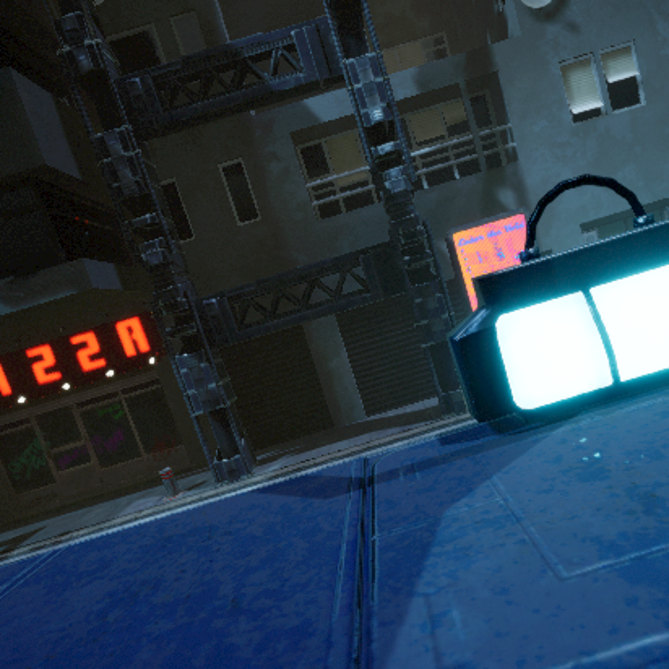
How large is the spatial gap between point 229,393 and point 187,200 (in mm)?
4429

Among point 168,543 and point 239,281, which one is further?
point 239,281

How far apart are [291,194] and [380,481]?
11.2 meters

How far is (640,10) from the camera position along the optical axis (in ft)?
36.5

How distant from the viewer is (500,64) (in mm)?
11415

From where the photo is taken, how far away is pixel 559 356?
1.27 meters

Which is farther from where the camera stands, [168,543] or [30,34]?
[30,34]

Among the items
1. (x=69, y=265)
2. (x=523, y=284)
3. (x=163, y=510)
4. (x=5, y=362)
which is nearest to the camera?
(x=523, y=284)

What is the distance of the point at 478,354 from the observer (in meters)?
1.34

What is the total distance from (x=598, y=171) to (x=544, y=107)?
1.81 metres

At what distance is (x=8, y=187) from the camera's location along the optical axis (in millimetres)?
9502

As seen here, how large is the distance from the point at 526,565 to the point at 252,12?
1491cm

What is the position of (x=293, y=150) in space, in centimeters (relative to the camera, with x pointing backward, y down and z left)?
(-1184, -390, 80)

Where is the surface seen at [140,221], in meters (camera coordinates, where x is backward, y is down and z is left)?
(-9.95, -1.93, 3.35)

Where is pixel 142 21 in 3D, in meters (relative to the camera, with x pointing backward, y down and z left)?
(-11.96, -6.33, 3.83)

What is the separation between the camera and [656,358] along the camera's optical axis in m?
1.24

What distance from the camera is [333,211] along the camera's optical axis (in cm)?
1282

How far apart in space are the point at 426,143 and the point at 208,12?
5225mm

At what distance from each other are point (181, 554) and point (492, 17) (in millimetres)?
14628

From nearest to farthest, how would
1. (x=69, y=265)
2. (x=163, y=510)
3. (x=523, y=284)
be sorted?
(x=523, y=284)
(x=69, y=265)
(x=163, y=510)

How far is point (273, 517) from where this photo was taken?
1275mm

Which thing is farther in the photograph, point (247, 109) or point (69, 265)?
point (247, 109)

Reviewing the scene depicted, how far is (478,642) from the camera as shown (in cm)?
58
